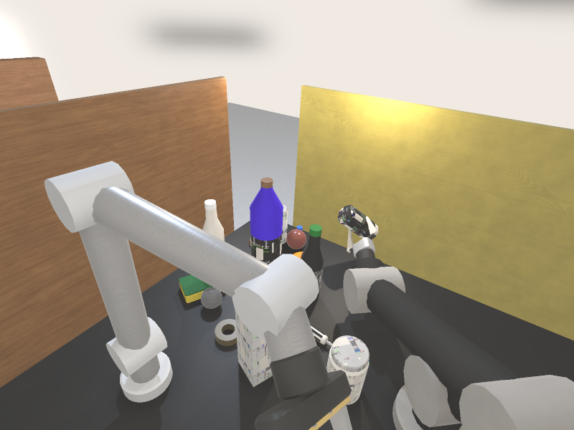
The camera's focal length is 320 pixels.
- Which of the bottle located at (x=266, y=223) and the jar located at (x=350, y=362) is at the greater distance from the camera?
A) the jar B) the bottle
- B)
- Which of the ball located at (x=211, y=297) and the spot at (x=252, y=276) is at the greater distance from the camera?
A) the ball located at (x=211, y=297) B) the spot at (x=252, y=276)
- A)
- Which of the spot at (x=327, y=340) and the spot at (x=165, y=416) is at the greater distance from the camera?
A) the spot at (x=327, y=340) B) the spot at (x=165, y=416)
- A)
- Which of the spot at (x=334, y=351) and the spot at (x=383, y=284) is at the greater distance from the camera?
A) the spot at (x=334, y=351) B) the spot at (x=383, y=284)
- B)
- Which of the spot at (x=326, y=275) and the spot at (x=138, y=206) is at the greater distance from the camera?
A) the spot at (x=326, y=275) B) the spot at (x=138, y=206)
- A)
